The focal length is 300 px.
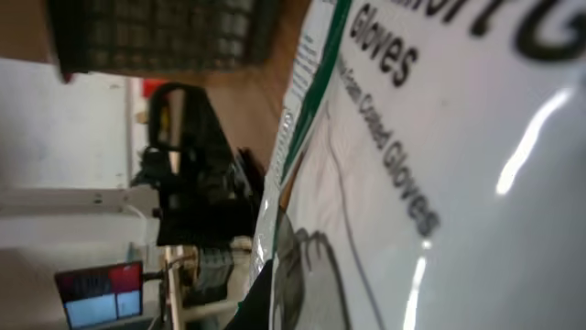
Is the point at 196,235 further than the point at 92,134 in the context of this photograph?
No

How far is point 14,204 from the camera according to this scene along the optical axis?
0.314 m

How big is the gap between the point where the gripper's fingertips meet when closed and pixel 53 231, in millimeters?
348

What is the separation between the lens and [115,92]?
2.373 m

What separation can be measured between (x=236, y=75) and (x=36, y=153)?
102.70 inches

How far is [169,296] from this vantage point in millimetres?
1474

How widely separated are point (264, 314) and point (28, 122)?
2993 mm

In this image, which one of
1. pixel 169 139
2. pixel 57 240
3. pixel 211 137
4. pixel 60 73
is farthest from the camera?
pixel 169 139

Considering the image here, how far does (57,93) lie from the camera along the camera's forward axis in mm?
2237

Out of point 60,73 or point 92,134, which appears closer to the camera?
point 60,73

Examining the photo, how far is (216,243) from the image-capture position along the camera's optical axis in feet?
1.302

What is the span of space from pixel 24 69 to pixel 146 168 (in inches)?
42.17

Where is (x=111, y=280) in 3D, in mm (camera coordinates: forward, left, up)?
(1458, 886, -578)

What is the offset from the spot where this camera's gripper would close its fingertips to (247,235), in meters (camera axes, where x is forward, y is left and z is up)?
(0.322, 0.059, -0.064)

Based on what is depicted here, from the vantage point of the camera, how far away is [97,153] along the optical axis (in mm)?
2539

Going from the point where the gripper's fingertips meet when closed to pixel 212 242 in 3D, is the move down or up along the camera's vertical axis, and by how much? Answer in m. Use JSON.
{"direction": "down", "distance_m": 0.069}

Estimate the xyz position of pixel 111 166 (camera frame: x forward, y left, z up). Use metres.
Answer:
(2.634, 1.596, -0.018)

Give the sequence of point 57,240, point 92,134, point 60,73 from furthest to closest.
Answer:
point 92,134
point 60,73
point 57,240

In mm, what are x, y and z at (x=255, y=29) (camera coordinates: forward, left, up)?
(450, 52, 204)

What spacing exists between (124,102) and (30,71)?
0.613 metres

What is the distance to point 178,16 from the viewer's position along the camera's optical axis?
39.1 centimetres

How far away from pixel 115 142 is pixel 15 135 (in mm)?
677

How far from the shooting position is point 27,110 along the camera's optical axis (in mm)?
2219

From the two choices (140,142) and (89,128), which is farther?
(140,142)

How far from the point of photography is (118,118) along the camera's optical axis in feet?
8.104

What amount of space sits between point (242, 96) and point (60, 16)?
30.9 cm
